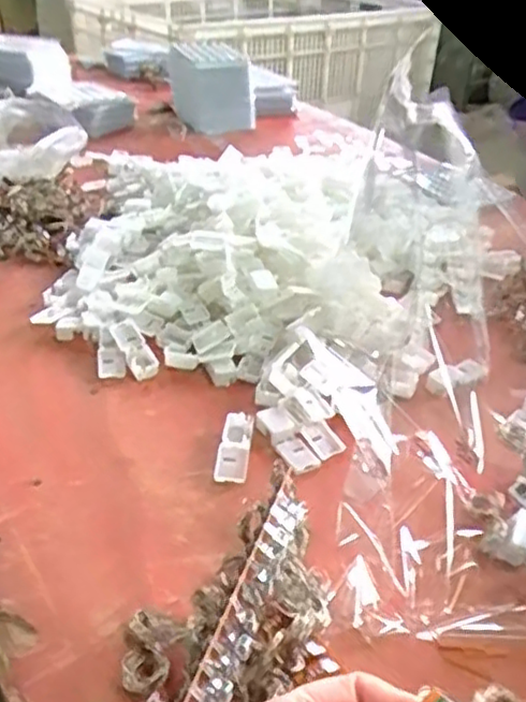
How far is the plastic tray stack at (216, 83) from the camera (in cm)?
111.7
